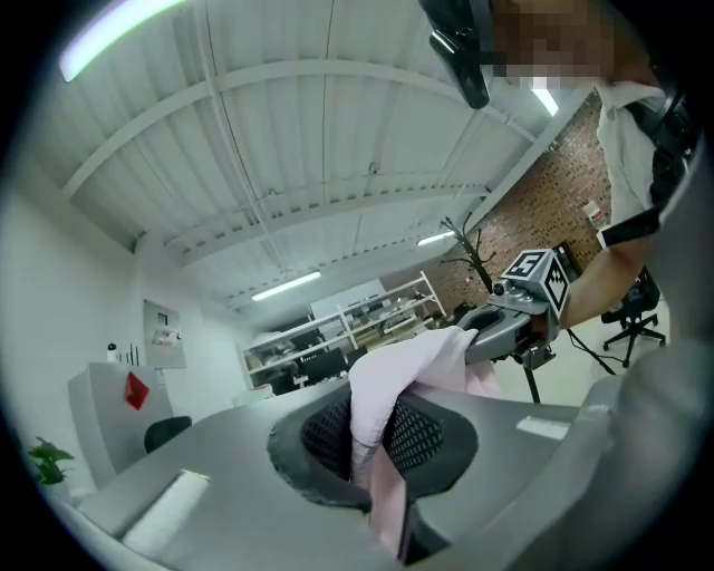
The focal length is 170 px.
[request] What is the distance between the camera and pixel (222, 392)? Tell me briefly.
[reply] 1.51 m or so.
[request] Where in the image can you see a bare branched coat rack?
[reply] (479, 265)
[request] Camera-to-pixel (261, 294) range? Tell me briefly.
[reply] It's roughly 2.44 m from the lens.
